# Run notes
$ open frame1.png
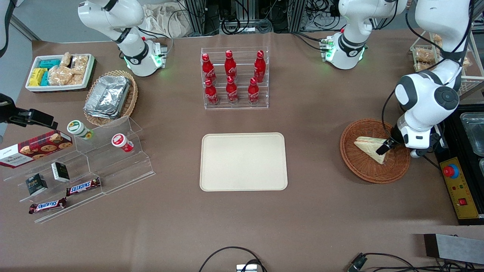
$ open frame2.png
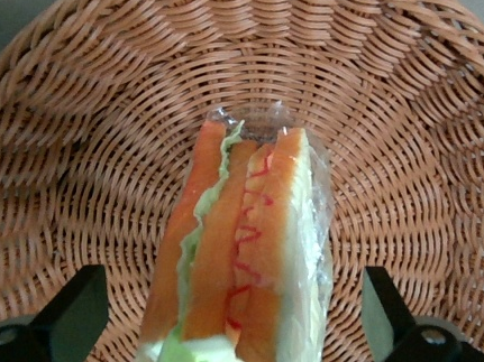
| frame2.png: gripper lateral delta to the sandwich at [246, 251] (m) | right by 0.004 |
